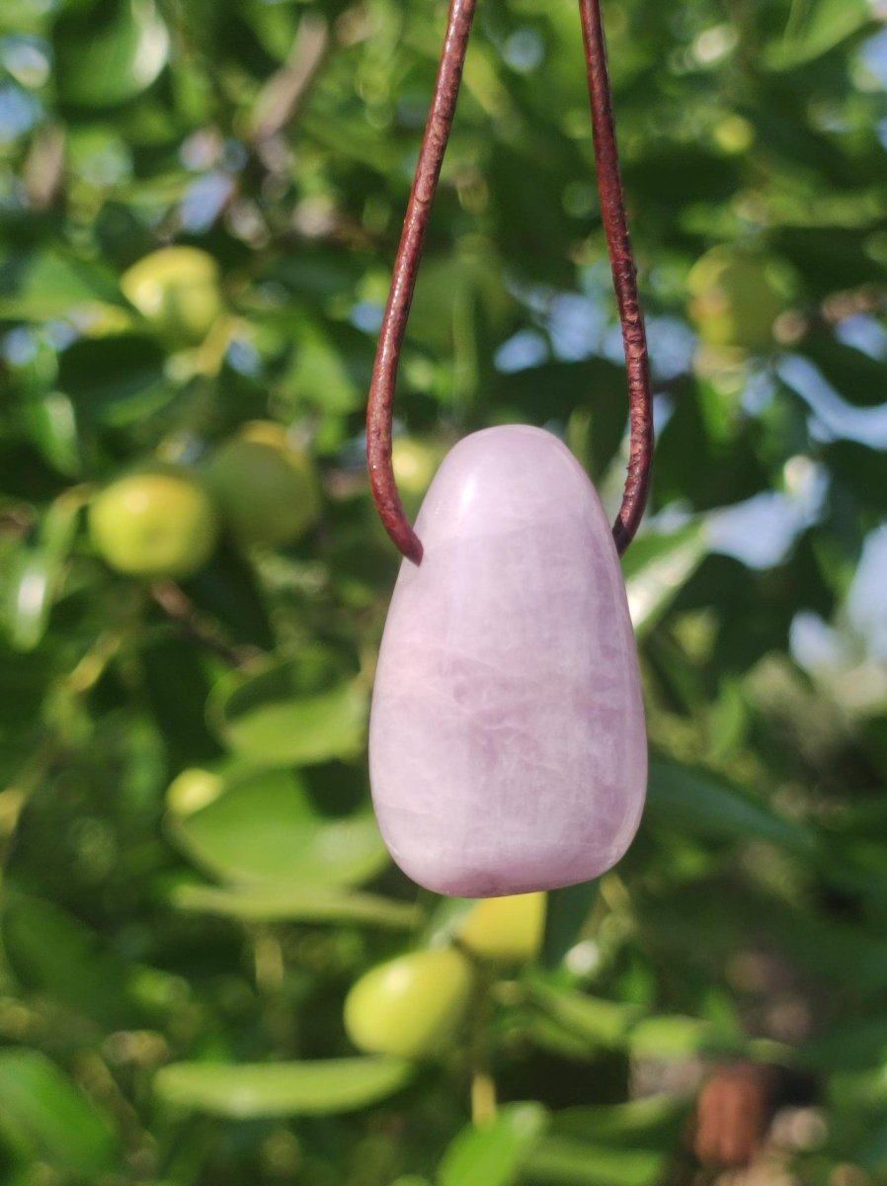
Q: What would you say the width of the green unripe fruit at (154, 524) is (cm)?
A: 1.9 centimetres
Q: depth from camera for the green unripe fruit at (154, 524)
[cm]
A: 26.3 centimetres
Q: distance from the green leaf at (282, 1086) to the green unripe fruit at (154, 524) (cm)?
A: 8.0 centimetres
